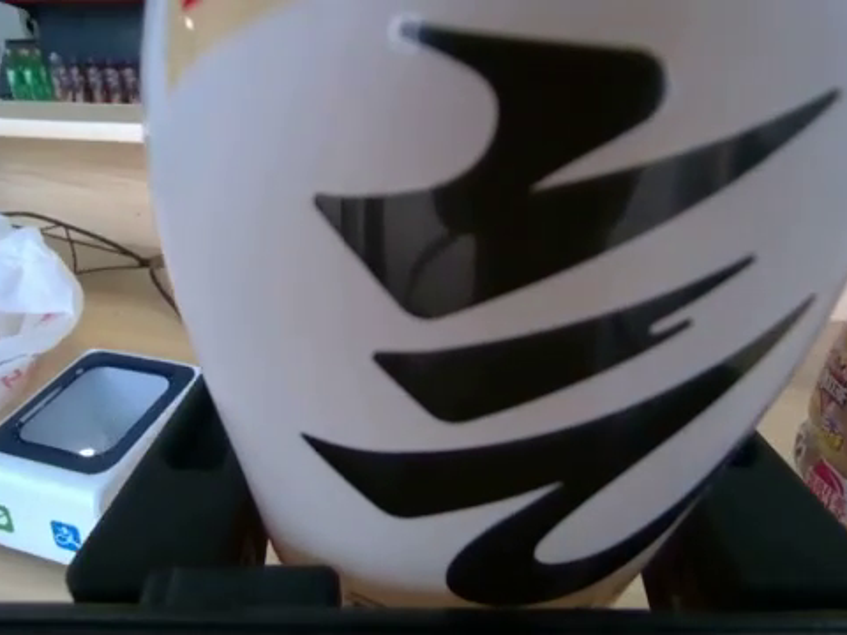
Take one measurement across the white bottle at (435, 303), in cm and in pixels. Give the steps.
Physical span ≈ 6.4 cm
Edge pixels: (180, 303), (833, 303)
Apparent span = 833 - 180 = 653 px
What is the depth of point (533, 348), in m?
0.052
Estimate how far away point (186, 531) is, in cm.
7.2
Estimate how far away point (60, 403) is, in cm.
34.4
